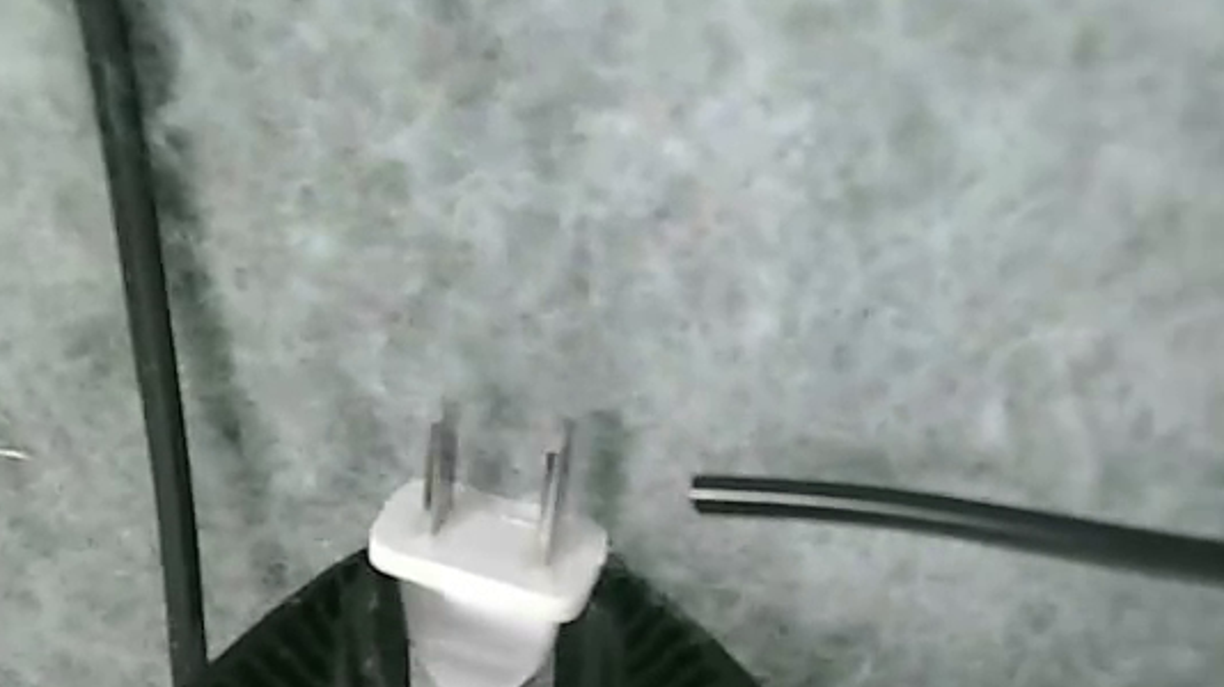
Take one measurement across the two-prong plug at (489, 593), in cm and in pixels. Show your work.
Actual size ≈ 2.3 cm
Opposite edges: (372, 529), (557, 631)
Size in the image = sqrt((557 - 372)^2 + (631 - 529)^2) = 211 px
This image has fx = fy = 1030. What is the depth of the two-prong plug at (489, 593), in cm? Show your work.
Distance = focal length * actual size / size in the image = 1030 * 2.3 / 211 = 11.2 cm
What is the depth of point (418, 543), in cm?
11.5
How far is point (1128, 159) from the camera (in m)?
0.086
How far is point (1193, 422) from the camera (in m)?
0.094
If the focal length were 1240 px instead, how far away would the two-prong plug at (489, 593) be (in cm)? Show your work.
Distance = focal length * actual size / size in the image = 1240 * 2.3 / 211 = 13.5 cm
